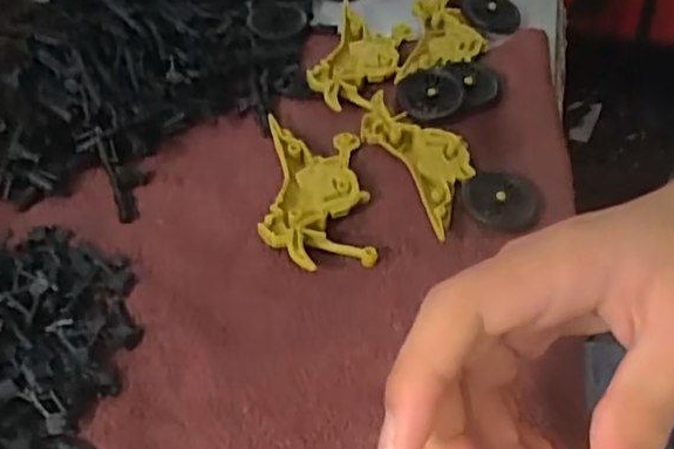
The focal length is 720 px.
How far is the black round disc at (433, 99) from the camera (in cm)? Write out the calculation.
Endpoints: (395, 96), (463, 96)
Actual span ≈ 3.8 cm
Span in pixels = 463 − 395 = 68 px
Depth = focal length × actual span ÷ span in pixels = 720 × 3.8 ÷ 68 = 40.2 cm
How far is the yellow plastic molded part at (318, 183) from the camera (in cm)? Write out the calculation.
Endpoints: (268, 116), (371, 266)
Actual span ≈ 8.9 cm
Span in pixels = √((371 − 268)² + (266 − 116)²) = 182 px
Depth = focal length × actual span ÷ span in pixels = 720 × 8.9 ÷ 182 = 35.2 cm
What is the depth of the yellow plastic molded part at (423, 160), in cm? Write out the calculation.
Endpoints: (380, 90), (444, 241)
Actual span ≈ 8.4 cm
Span in pixels = √((444 − 380)² + (241 − 90)²) = 164 px
Depth = focal length × actual span ÷ span in pixels = 720 × 8.4 ÷ 164 = 36.9 cm
